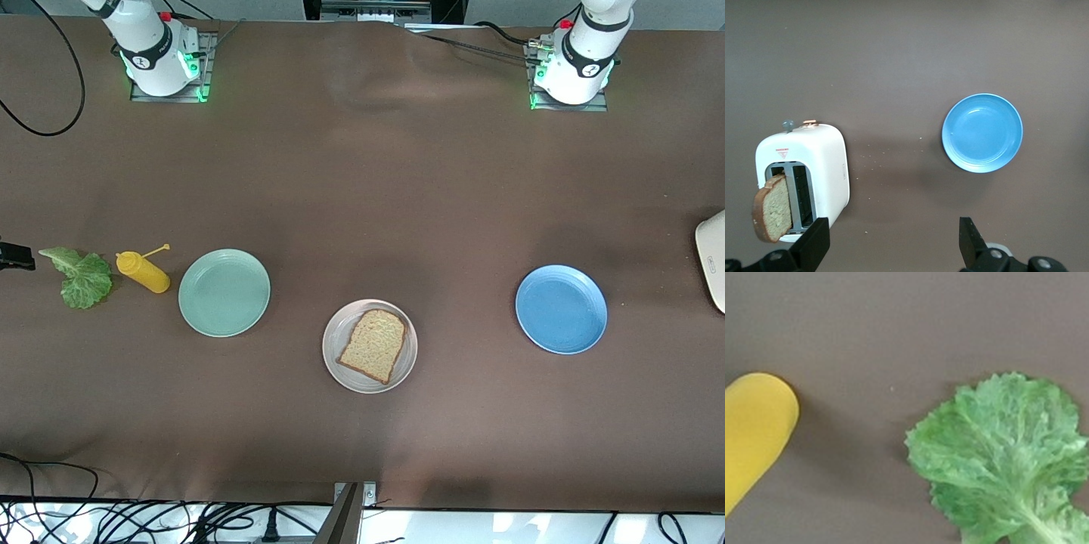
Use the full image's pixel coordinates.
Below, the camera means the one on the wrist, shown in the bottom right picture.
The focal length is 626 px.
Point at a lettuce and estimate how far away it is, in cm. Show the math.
Position in the image: (1015, 475)
Edge pixels: (944, 516), (1086, 480)
Apparent span = √((1086 - 944)² + (516 - 480)²) = 146 px
Actual span ≈ 10.0 cm
Depth = focal length × actual span / apparent span = 626 × 10.0 / 146 = 42.9 cm
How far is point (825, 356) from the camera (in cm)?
39.8
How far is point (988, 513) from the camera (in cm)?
41.4
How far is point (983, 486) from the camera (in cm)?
40.2
